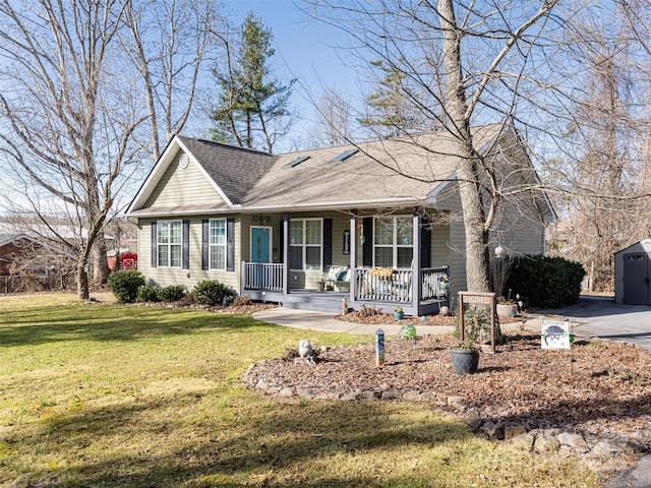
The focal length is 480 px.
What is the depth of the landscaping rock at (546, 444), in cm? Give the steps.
Opposite edges: (533, 445), (560, 445)
Actual span ≈ 22.7 cm
Span in the image = 560 − 533 = 27 px
Distance from the camera = focal length × actual span / span in the image = 480 × 22.7 / 27 = 403.6 cm
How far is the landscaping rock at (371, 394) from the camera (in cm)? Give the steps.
Opposite edges: (361, 394), (381, 394)
Actual span ≈ 22.7 cm
Span in the image = 381 − 361 = 20 px
Distance from the camera = focal length × actual span / span in the image = 480 × 22.7 / 20 = 544.8 cm
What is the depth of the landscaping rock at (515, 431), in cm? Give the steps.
Opposite edges: (504, 430), (526, 430)
Actual span ≈ 20.3 cm
Span in the image = 526 − 504 = 22 px
Distance from the camera = focal length × actual span / span in the image = 480 × 20.3 / 22 = 442.9 cm
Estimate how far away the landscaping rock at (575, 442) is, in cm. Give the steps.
Opposite edges: (557, 437), (589, 448)
Actual span ≈ 29.4 cm
Span in the image = √((589 − 557)² + (448 − 437)²) = 34 px
Distance from the camera = focal length × actual span / span in the image = 480 × 29.4 / 34 = 415.1 cm
